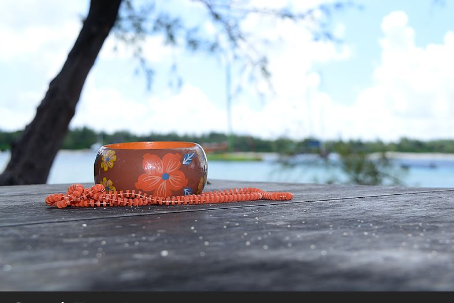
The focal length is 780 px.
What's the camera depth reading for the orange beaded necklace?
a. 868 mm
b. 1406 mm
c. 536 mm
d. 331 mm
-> c. 536 mm
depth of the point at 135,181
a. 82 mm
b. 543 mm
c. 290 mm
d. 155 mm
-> b. 543 mm
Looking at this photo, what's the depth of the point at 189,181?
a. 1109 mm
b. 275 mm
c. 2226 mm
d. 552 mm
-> d. 552 mm
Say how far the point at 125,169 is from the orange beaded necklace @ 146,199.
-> 27 mm.
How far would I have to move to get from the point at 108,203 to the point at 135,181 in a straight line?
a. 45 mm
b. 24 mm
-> b. 24 mm
